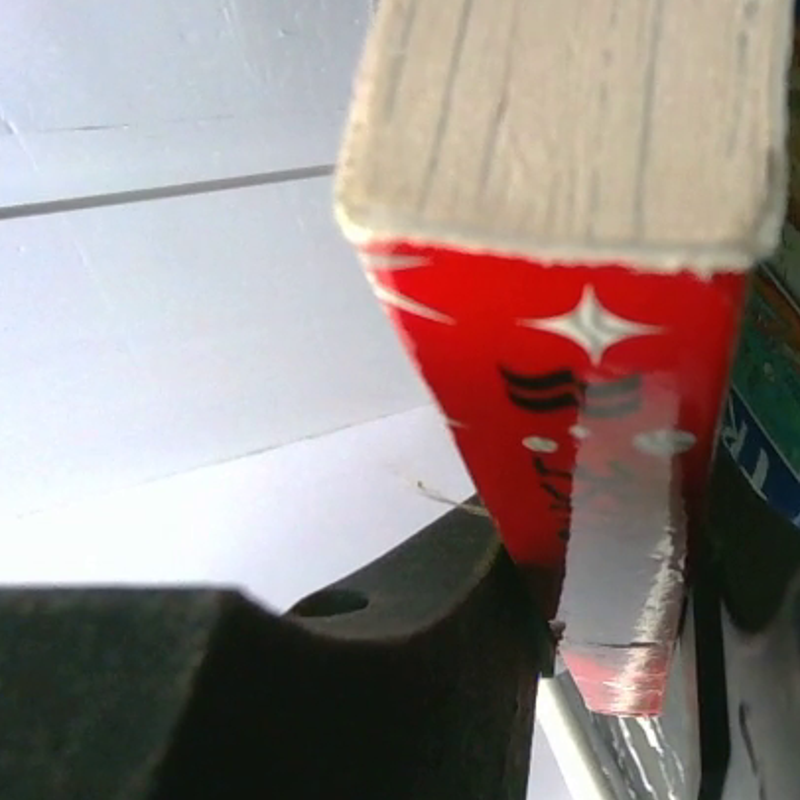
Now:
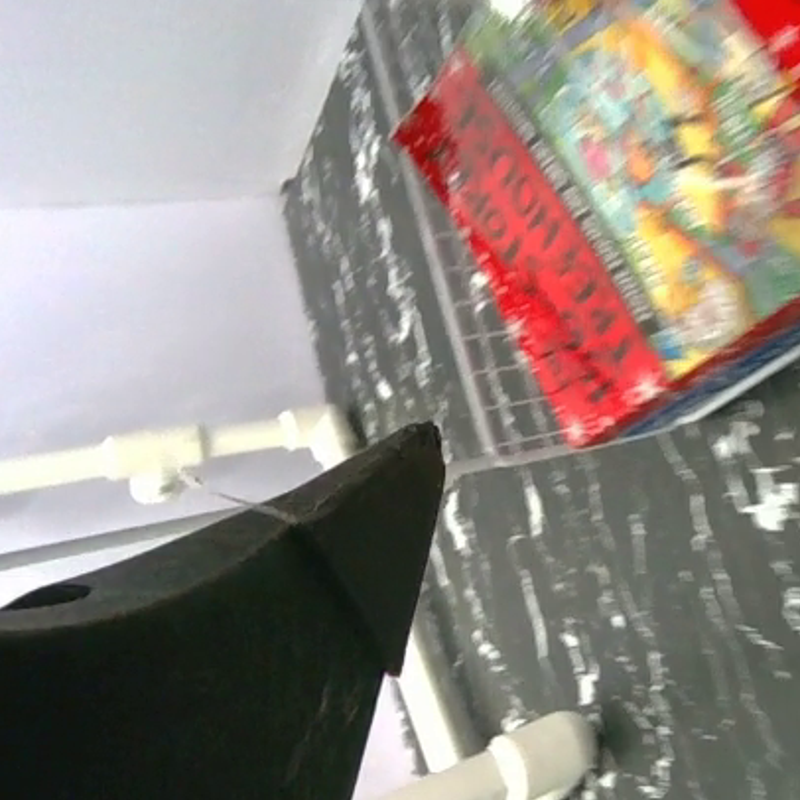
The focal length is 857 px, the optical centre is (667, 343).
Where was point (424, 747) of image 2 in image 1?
out of view
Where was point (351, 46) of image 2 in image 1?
hidden
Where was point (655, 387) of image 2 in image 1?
hidden
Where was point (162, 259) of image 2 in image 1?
[347, 483]
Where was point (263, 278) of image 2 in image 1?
[440, 482]
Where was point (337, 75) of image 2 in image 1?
hidden
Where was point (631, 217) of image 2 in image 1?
hidden
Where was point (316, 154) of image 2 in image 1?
hidden
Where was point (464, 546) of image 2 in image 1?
[655, 743]
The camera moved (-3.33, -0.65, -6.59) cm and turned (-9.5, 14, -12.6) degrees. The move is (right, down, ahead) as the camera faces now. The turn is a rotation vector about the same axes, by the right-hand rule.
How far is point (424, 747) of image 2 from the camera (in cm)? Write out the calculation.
Match in image 1: out of view, so can't triangulate
Depth ≈ 61.9 cm
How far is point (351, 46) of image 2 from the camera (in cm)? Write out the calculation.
Match in image 1: hidden, so can't triangulate
Depth ≈ 60.4 cm
